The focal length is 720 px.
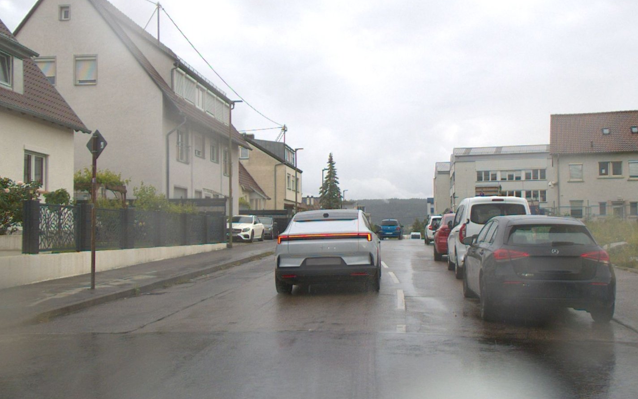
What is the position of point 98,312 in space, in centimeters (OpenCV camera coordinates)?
(-364, 177, 1198)

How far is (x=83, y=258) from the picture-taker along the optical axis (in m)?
17.5

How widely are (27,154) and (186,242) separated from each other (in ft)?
19.7

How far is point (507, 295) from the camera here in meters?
9.61

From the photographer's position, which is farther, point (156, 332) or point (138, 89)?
point (138, 89)

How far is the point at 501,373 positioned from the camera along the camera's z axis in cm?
952

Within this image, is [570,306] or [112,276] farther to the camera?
[112,276]

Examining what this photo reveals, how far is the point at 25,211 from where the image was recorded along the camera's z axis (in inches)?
599

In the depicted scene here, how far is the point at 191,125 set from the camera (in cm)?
3883

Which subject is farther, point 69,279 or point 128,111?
point 128,111

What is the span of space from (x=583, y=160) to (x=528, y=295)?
57.4 metres

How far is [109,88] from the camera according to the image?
34.7 metres

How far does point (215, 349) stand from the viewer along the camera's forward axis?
8155 millimetres

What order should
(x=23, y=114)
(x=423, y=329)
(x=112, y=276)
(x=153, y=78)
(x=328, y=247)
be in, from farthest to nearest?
(x=153, y=78), (x=23, y=114), (x=112, y=276), (x=328, y=247), (x=423, y=329)

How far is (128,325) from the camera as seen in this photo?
402 inches

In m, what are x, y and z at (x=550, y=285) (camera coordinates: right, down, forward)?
(3.05, 1.09, 9.48)

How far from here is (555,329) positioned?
9.46 meters

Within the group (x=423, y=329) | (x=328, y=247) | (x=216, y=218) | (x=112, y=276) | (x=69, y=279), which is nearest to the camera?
(x=423, y=329)

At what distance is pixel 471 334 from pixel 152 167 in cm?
2736

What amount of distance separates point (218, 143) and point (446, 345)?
37.6m

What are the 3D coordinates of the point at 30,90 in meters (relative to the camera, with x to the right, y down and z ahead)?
(-9.51, -3.42, 23.94)

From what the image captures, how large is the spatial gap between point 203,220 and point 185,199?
4.16 m

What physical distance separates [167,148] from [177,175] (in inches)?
73.3
